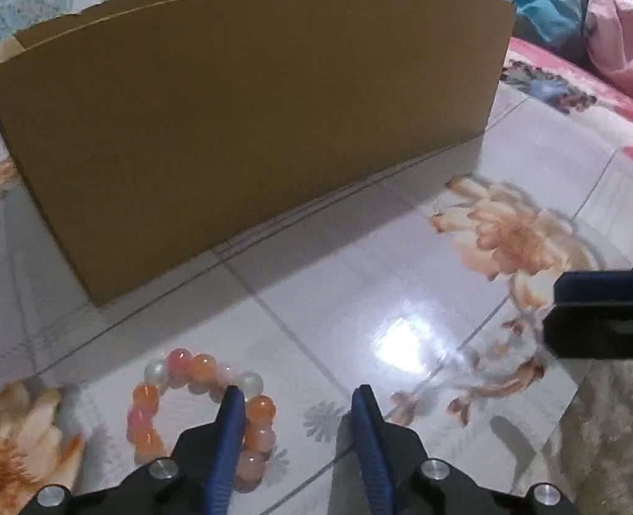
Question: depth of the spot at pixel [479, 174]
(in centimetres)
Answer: around 23.0 centimetres

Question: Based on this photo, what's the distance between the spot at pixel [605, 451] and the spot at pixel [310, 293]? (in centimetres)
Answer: around 14.9 centimetres

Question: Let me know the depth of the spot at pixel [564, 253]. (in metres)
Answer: around 0.183 metres

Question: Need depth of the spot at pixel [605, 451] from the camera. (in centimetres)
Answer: around 11.0 centimetres

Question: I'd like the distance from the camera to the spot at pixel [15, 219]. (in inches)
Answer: around 7.6 inches

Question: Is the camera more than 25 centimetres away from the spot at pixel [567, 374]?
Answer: no

